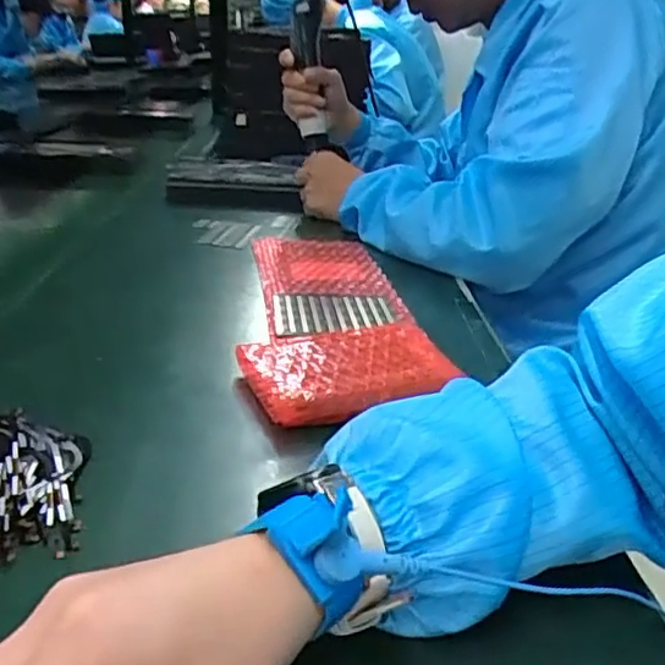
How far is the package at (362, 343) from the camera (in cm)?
59.3
